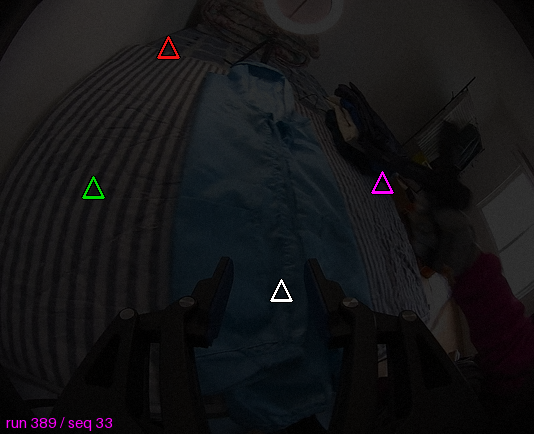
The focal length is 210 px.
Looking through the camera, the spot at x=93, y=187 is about 18.3 cm away.
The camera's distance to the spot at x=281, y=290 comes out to 24.6 cm.
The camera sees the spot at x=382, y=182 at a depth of 73.0 cm.
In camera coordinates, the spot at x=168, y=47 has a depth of 52.6 cm.
